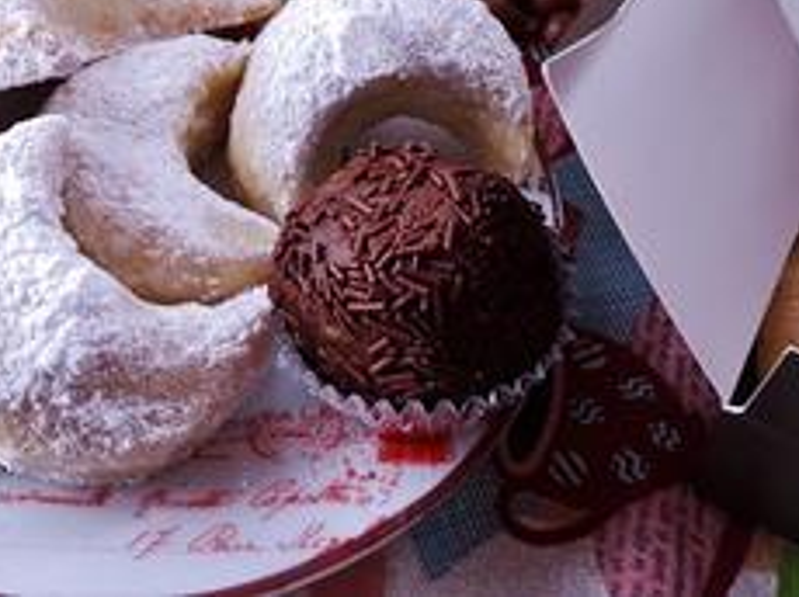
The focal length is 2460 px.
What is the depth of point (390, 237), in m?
0.34
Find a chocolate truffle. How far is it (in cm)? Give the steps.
Position in the image: (418, 279)
Edge pixels: (276, 255), (561, 303)
Apparent size = √((561 − 276)² + (303 − 255)²) = 289 px
True size ≈ 4.0 cm
Depth = focal length × true size ÷ apparent size = 2460 × 4.0 ÷ 289 = 34.0 cm
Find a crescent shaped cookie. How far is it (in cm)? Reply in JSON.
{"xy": [60, 328], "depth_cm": 33.5}
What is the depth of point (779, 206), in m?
0.38
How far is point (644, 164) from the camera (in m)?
0.34
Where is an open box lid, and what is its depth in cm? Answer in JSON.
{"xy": [703, 123], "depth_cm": 36.1}
